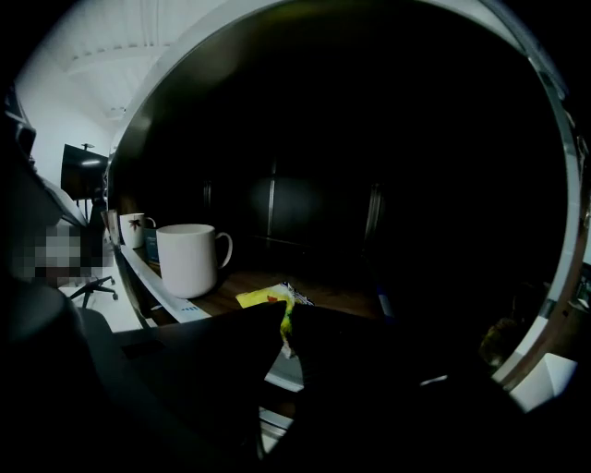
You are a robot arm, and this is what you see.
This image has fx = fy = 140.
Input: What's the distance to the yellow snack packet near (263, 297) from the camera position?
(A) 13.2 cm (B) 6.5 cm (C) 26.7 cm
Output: A
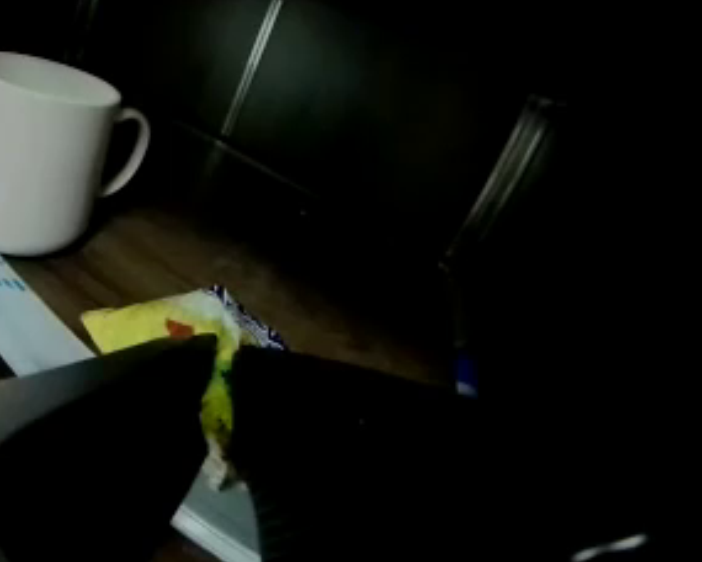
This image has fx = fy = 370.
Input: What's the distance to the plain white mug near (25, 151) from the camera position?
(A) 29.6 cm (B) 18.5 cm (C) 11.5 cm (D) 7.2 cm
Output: C
